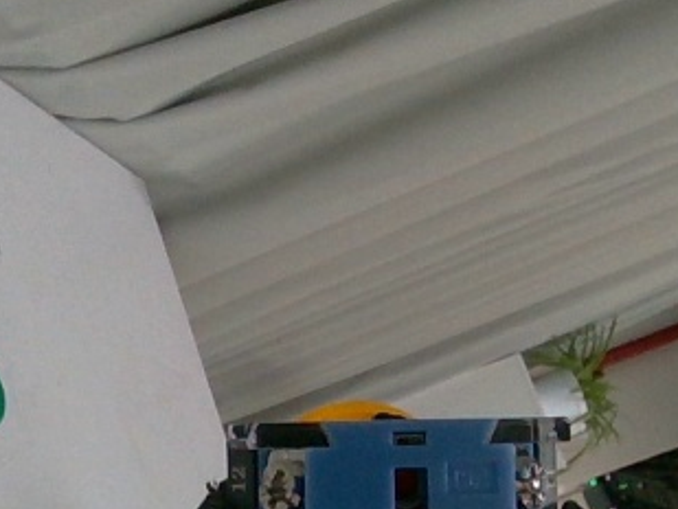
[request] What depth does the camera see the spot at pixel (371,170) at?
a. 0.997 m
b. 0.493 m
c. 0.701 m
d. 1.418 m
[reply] a.
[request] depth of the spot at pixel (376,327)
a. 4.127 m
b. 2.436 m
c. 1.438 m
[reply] c.
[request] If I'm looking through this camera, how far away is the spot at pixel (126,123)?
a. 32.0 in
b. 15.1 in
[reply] a.
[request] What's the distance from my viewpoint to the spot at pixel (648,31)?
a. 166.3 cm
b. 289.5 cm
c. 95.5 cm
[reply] c.
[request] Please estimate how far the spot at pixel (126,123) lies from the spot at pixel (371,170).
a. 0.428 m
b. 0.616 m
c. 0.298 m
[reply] c.
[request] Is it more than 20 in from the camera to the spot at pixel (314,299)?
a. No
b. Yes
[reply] b.
